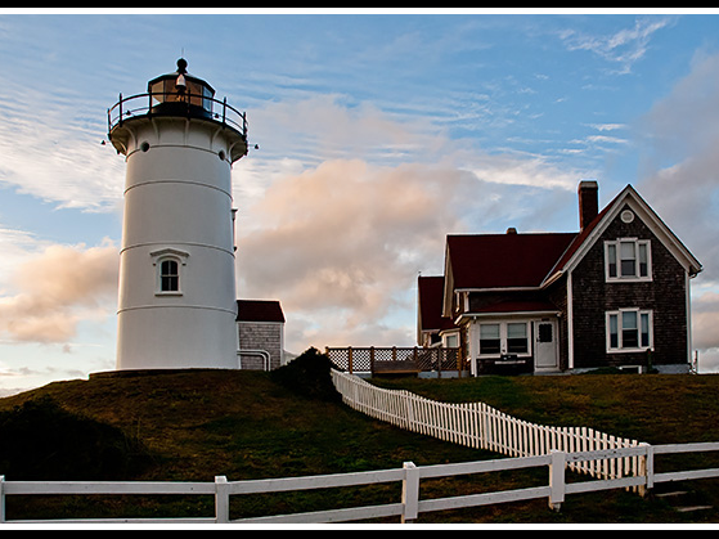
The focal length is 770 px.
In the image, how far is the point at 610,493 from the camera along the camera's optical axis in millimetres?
12940

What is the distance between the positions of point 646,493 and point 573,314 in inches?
692

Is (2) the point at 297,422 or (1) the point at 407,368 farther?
(1) the point at 407,368

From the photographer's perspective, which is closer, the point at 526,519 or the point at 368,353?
the point at 526,519

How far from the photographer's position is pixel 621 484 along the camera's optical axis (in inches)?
495

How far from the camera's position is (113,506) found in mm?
12063

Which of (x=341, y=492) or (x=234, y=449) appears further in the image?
(x=234, y=449)

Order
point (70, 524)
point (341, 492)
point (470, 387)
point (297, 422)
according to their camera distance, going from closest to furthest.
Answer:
point (70, 524) < point (341, 492) < point (297, 422) < point (470, 387)

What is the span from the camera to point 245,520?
33.6 ft

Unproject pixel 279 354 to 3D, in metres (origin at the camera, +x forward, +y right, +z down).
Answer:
(31.86, -3.29, 3.50)

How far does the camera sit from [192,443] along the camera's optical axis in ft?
59.3

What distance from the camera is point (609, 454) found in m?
12.8

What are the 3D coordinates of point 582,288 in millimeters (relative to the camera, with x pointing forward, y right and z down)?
(29967, 8663, 752)

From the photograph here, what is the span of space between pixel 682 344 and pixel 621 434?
46.2 ft

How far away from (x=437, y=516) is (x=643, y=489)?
3853mm

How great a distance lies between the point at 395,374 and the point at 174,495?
62.2ft

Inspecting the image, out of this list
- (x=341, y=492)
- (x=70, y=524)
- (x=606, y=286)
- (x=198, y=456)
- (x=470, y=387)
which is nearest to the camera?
(x=70, y=524)

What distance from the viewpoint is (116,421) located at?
20.5m

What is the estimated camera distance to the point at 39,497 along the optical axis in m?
12.4

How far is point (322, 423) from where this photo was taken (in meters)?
21.0

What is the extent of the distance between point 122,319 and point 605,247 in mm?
18535

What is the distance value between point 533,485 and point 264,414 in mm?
9999

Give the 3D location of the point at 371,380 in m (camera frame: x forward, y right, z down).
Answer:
(28.05, 0.42, 4.02)
